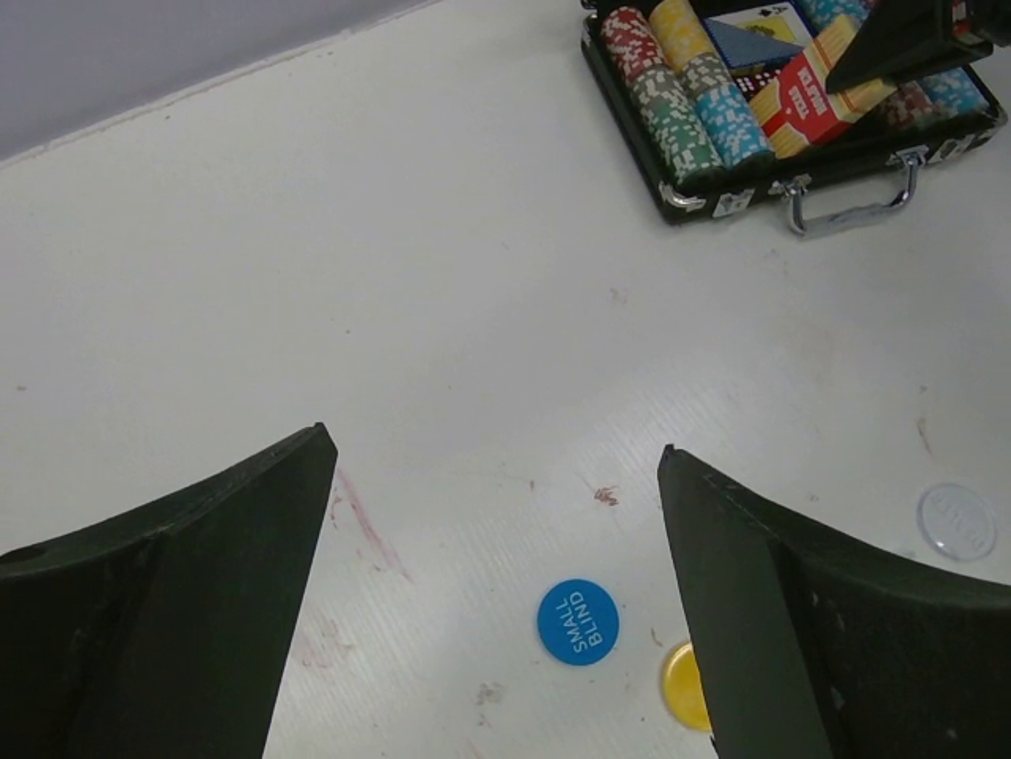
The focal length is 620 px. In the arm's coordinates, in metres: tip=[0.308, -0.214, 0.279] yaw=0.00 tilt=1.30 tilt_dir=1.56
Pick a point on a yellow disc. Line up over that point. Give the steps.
Yellow disc: at (683, 685)
Going straight down, the gripper lands at: (486, 588)
Offset right in the image: about 0.118 m
Offset up in the image: about -0.056 m
Image right, in the arm's axes = (cos(yaw), sin(yaw)) = (cos(0.00), sin(0.00)) = (1.000, 0.000)
Image up, in the arm's axes = (-sin(yaw), cos(yaw)) = (0.000, 1.000)
Move = offset right * image right + offset up * image up = 0.118 * (1.000, 0.000) + (-0.056) * (0.000, 1.000) = (0.118, -0.056) m
Target = tip + move = (0.308, -0.214) + (0.118, -0.056) = (0.426, -0.270) m
Distance to move = sqrt(0.118^2 + (-0.056)^2) = 0.131 m
Lined up before the move (within 0.02 m)? 0.131 >= 0.02, so no
